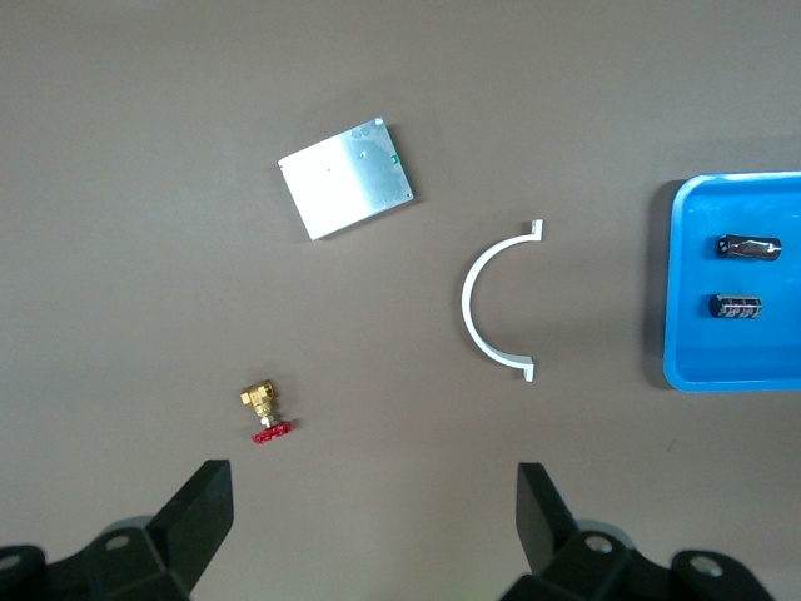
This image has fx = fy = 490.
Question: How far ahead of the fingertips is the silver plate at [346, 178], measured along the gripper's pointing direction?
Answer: 410 millimetres

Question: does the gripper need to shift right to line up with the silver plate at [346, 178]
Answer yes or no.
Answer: No

